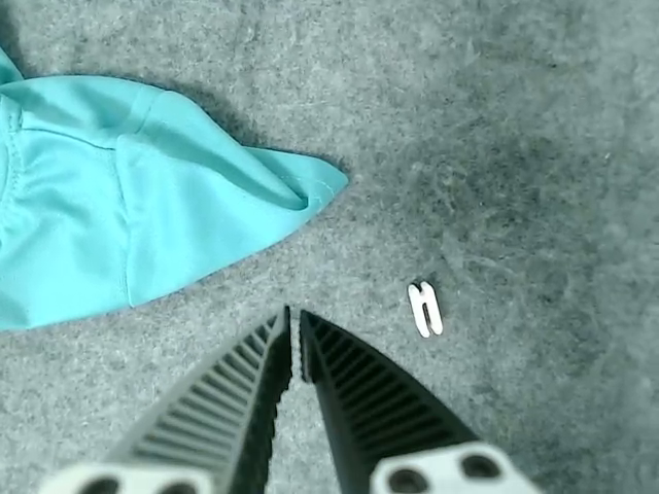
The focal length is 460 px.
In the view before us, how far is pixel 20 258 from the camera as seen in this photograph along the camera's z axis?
18.6 cm

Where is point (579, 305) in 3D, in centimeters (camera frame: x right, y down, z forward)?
(9.8, 2.2, 18.1)

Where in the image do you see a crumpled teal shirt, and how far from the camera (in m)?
(124, 216), 0.182 m

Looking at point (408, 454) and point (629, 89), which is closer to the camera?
point (408, 454)

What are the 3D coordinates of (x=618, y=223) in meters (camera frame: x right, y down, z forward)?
(0.111, -0.009, 0.177)

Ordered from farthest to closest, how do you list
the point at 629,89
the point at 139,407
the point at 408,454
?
the point at 139,407
the point at 629,89
the point at 408,454

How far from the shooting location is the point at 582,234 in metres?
0.179

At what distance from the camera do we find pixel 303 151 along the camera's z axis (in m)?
0.185

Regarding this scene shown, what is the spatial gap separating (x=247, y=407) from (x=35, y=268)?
0.141 m

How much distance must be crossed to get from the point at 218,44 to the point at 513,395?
18.2cm

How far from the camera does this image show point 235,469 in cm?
7.6

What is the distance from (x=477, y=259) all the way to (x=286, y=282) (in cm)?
7.7

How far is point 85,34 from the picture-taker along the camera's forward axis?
188 mm

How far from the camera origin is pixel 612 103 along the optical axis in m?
0.174

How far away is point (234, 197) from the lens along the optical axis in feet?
0.562

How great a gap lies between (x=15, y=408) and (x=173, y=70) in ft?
0.535

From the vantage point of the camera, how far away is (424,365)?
0.619 feet

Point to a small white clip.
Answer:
(422, 308)

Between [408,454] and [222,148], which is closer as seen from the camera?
[408,454]
